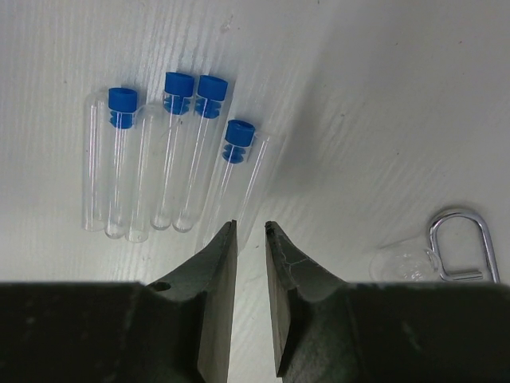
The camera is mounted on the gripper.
Query: How much reach is still needed along the approach axis to get level with the blue ribbed lid at (x=123, y=99) (metres)? Return JSON.
Result: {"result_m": 0.042}
Query: how much to nudge the hand left or right for the blue ribbed lid at (x=123, y=99)
Report lengths in metres. Return JSON. Use signs: + is right.
Result: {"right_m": -0.059}
